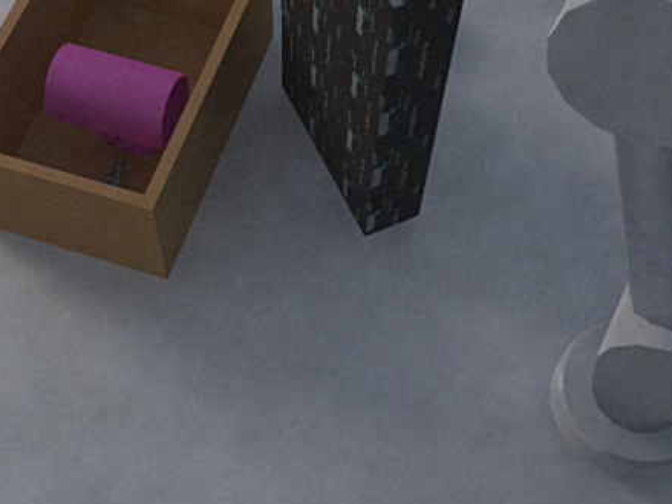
- distance to the mug near column 115, row 98 minus distance to the box near column 368, row 46 (centimeters): 13.3
- the spot at pixel column 184, row 55 to the box near column 368, row 46 straight line (centimeters): 34.1
- the spot at pixel column 632, row 213 depth (from camera) (centimeters): 64.8
- the spot at pixel column 130, row 187 depth (from camera) (centimeters): 99.7
